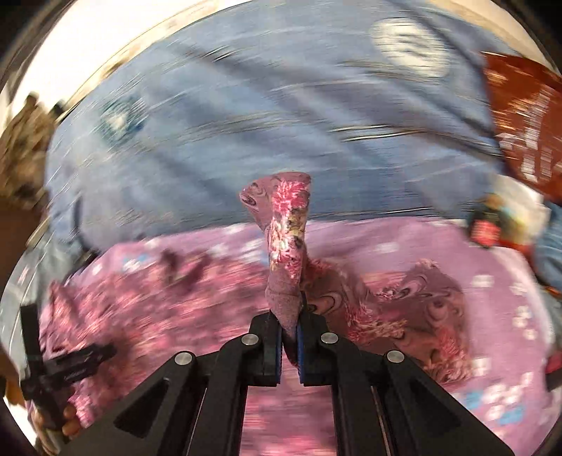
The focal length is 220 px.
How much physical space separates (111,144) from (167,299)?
33.3cm

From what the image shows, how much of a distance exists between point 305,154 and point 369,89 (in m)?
0.129

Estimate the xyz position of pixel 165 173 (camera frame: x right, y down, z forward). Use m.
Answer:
(-0.198, -0.111, 0.314)

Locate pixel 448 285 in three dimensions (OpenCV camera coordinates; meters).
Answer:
(0.187, 0.051, 0.188)

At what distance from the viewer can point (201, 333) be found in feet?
0.725

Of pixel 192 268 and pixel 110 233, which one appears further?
pixel 110 233

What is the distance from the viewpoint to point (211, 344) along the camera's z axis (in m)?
0.209

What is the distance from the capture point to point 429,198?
26.6 cm

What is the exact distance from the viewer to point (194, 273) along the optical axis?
284 mm

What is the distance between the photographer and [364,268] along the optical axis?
0.807 ft

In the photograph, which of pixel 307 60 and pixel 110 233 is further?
pixel 110 233

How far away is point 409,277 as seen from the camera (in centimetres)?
21.5

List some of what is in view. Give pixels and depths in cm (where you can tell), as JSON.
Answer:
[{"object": "red patterned cloth", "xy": [523, 123]}, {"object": "lilac sheet", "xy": [491, 316]}, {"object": "garment", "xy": [403, 298], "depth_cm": 19.6}]

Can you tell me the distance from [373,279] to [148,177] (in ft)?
1.275

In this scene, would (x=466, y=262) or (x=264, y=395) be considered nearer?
(x=264, y=395)

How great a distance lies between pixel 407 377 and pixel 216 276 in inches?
10.20

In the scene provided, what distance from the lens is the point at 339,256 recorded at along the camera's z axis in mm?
269

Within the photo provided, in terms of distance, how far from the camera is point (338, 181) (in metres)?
0.279
